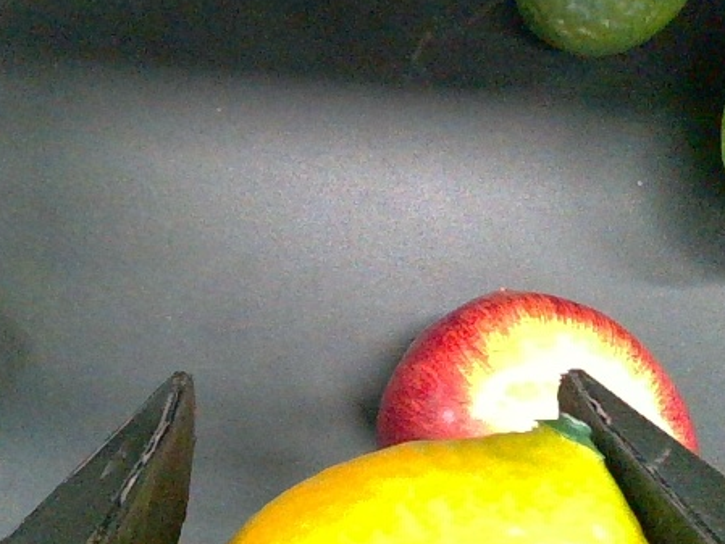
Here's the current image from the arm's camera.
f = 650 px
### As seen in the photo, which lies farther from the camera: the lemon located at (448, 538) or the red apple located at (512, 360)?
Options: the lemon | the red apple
the red apple

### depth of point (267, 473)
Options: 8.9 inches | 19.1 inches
8.9 inches

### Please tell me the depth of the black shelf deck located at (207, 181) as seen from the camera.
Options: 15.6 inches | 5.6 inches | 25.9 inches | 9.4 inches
9.4 inches

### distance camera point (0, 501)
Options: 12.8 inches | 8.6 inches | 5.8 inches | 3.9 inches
8.6 inches

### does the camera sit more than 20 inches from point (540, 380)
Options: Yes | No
No

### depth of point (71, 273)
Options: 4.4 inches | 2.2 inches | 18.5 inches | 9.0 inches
9.0 inches

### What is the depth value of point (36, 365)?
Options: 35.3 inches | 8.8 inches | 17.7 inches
8.8 inches

